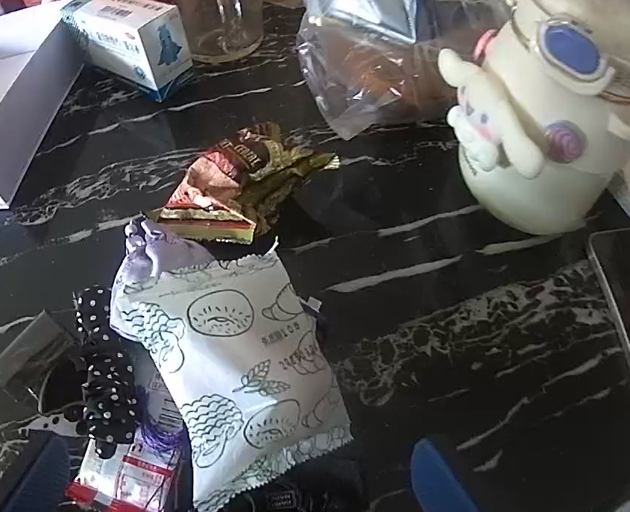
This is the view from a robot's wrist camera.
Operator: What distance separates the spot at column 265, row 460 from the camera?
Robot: 16.4 centimeters.
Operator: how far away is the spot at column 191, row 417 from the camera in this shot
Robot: 16.8 centimeters.
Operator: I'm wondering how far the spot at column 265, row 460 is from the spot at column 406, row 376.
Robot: 9.5 centimeters.
